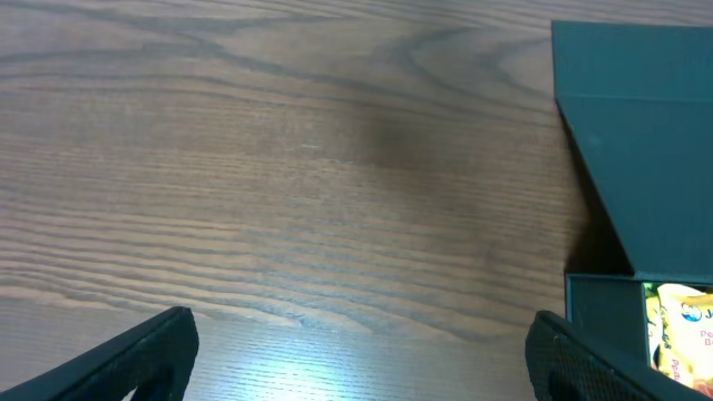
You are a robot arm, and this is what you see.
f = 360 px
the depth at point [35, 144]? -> Roughly 32.9 cm.
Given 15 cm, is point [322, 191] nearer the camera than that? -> No.
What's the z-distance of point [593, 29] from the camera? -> Roughly 34.4 cm.
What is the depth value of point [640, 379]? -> Roughly 6.0 cm.
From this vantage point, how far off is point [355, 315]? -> Roughly 30.1 cm.
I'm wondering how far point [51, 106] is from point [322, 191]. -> Roughly 26.8 cm.
